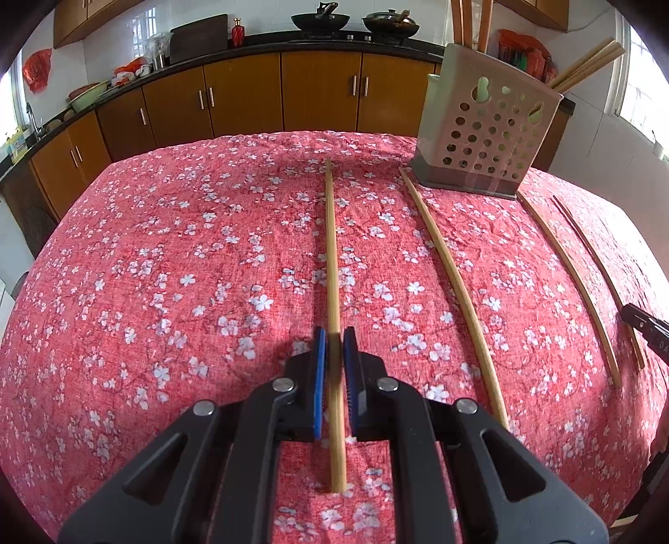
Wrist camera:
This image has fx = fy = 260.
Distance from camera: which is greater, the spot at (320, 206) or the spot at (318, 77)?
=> spot at (318, 77)
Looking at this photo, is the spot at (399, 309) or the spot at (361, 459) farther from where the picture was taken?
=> spot at (399, 309)
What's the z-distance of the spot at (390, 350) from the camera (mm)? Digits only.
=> 124
